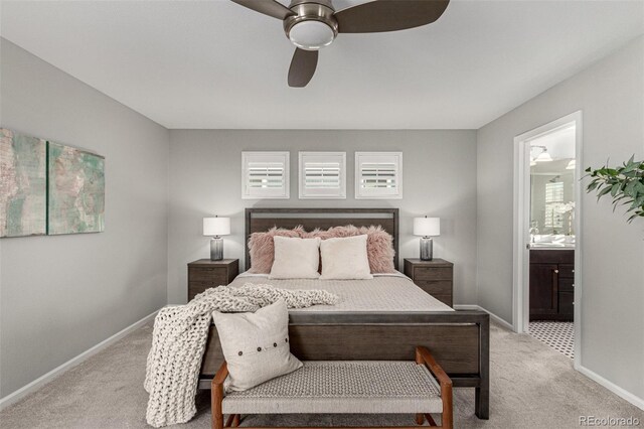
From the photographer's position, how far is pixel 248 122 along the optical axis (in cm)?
428

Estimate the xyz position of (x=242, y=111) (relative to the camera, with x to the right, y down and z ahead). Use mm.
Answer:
(-922, -1188, 3838)

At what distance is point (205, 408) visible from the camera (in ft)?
7.30

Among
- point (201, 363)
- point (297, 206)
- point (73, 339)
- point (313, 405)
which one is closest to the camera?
point (313, 405)

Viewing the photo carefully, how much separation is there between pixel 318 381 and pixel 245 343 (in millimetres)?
455

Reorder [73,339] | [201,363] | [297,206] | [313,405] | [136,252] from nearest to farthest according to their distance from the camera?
[313,405] < [201,363] < [73,339] < [136,252] < [297,206]

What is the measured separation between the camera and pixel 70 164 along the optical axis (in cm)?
285

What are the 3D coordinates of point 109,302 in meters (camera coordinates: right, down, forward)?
(-2.17, 0.90, 3.40)

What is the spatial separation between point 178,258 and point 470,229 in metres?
4.08

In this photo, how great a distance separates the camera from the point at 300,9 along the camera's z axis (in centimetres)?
162

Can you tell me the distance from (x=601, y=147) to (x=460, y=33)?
57.9 inches

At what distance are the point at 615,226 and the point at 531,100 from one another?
1.60 meters

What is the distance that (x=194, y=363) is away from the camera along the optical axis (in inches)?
78.1

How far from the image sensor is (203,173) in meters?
4.62

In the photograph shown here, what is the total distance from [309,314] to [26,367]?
2172 mm

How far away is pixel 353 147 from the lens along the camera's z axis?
4.63 m

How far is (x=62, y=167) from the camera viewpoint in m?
2.76

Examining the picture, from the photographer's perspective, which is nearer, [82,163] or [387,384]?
[387,384]

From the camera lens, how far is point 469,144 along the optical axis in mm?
4645

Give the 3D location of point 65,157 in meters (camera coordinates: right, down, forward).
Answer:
(-2.15, -0.48, 2.79)

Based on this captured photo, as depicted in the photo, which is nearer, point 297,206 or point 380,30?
point 380,30

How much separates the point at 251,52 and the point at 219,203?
2548 millimetres

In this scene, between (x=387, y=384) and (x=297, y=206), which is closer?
(x=387, y=384)
